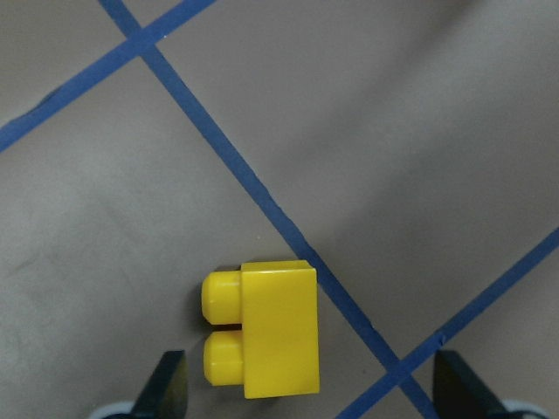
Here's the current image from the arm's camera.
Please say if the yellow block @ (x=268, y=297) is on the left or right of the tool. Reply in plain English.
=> Compared with the jaws, the yellow block @ (x=268, y=297) is off to the left.
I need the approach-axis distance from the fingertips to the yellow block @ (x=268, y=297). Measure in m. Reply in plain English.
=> Measured along the approach axis, the fingertips are short of the yellow block @ (x=268, y=297) by 0.040 meters.
